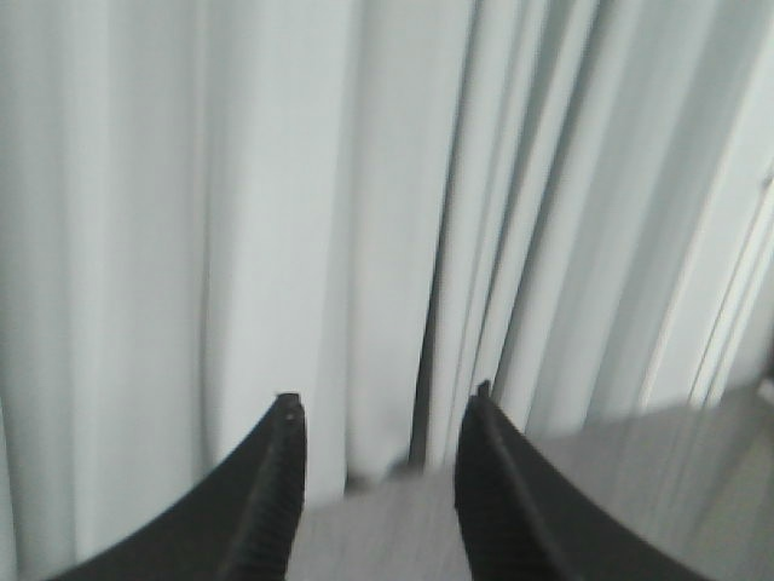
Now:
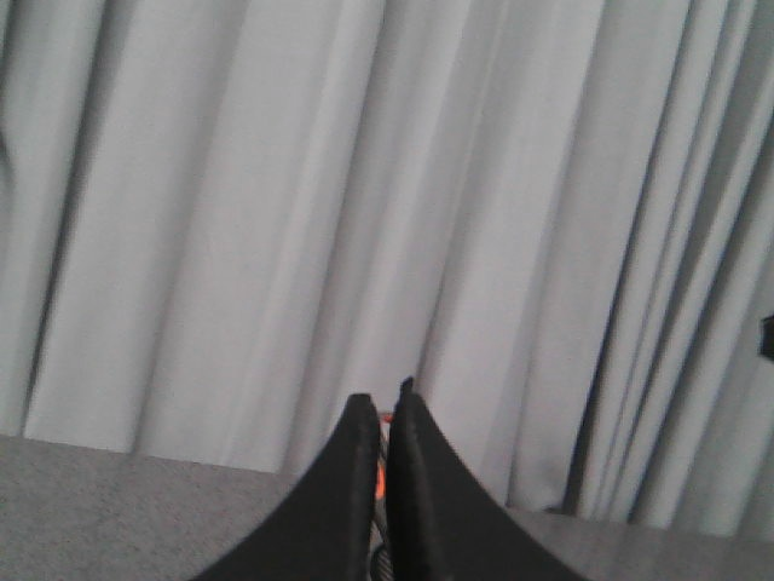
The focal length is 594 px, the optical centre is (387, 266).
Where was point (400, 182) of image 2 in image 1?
[79, 69]
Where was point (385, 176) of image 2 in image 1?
[49, 58]
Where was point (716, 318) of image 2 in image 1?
[560, 191]
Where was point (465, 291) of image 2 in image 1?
[240, 225]
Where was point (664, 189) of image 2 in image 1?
[498, 32]
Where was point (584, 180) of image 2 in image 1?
[391, 28]
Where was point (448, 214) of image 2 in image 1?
[188, 110]
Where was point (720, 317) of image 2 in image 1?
[564, 190]
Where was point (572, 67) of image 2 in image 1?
out of view
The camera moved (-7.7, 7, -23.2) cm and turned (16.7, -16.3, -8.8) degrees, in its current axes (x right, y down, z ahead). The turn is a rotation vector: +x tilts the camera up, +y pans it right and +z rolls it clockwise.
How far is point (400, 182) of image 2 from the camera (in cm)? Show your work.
Same point in image 1: (79, 69)
Lens distortion: small
With the camera's turn undone = (79, 69) rotated by (-16.7, 16.3, 8.8) degrees = (297, 232)
Shift in x = 297 − 400 = -103 px
Pixels from centre = 297 − 387 = -90 px
Depth = (focal length × move right − pixels from centre × move ahead) / shift = (594 × (-7.7) − (-90) × (-23.2)) / (-103) = (-4573.8 − 2088) / (-103) = -6661.8 / (-103) = 64.7 cm
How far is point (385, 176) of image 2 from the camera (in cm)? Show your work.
Same point in image 1: (49, 58)
Lens distortion: small
With the camera's turn undone = (49, 58) rotated by (-16.7, 16.3, 8.8) degrees = (276, 221)
Shift in x = 276 − 385 = -109 px
Pixels from centre = 276 − 387 = -111 px
Depth = (focal length × move right − pixels from centre × move ahead) / shift = (594 × (-7.7) − (-111) × (-23.2)) / (-109) = (-4573.8 − 2575.2) / (-109) = -7149 / (-109) = 65.6 cm
